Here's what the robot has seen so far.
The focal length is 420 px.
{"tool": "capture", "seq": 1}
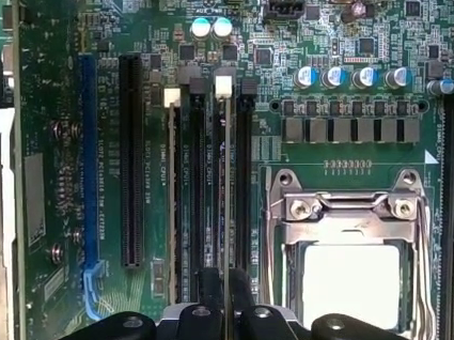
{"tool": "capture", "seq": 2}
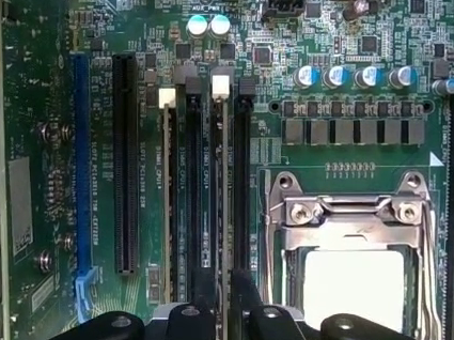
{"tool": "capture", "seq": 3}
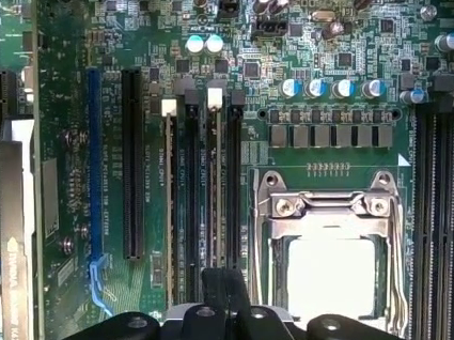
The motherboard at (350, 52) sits 20.9 cm from the camera.
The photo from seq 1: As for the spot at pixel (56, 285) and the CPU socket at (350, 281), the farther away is the CPU socket at (350, 281).
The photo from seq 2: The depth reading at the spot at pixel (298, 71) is 17.3 cm.
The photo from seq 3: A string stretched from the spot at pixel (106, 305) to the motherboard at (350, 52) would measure 17.2 cm.
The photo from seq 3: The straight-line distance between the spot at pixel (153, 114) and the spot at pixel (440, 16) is 15.0 cm.
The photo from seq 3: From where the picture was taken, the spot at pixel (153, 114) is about 20.1 cm away.
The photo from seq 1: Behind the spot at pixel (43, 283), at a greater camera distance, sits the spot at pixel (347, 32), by 6.1 cm.
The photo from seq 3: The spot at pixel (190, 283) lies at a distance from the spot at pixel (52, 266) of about 8.1 cm.
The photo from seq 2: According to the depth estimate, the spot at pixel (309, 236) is 18.0 cm from the camera.
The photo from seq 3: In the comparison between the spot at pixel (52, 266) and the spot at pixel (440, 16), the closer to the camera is the spot at pixel (52, 266).
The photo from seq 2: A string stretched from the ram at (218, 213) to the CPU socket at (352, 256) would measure 5.9 cm.
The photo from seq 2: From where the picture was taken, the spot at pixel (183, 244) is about 17.9 cm away.
